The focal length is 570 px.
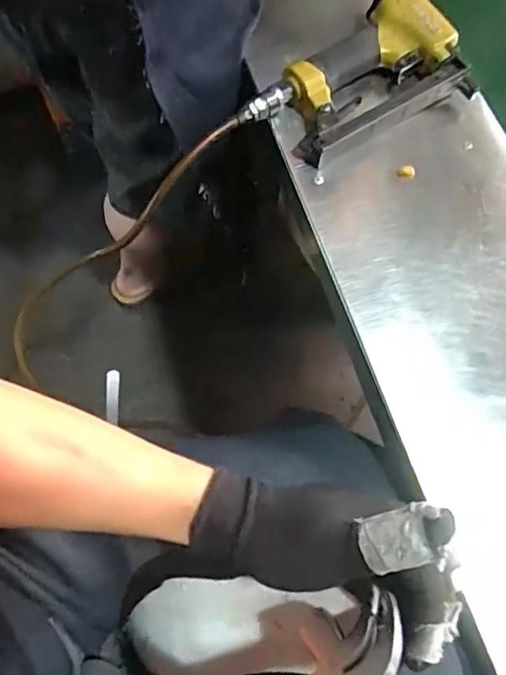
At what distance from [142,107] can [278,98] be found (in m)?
0.353

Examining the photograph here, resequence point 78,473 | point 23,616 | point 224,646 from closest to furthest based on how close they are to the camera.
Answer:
point 78,473 < point 224,646 < point 23,616

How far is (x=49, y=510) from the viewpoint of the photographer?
1.050 feet

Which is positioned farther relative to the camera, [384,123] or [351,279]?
[384,123]

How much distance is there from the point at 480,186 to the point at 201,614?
17.51 inches

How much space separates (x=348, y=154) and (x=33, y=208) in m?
1.214

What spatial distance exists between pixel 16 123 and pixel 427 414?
1281 mm

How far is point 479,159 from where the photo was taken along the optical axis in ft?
1.813

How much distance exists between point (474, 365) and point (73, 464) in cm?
32.8

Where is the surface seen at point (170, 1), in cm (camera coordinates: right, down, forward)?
(-8.6, -35.0, 58.3)

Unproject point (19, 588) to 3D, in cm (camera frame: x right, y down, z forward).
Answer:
(-17.8, 19.0, 43.6)

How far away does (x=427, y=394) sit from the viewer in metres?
0.467

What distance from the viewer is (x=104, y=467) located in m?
0.309

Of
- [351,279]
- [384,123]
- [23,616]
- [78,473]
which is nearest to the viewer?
[78,473]

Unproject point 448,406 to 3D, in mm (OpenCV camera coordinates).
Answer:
(158, 56, 463)

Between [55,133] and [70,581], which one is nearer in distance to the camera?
[70,581]

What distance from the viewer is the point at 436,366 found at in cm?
47.1

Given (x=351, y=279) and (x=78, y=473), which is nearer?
(x=78, y=473)

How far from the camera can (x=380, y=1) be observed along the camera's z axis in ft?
1.869

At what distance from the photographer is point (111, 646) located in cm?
47.1

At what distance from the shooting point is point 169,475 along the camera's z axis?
0.317 meters

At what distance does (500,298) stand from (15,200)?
1.386 m

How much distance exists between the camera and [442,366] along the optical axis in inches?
18.53
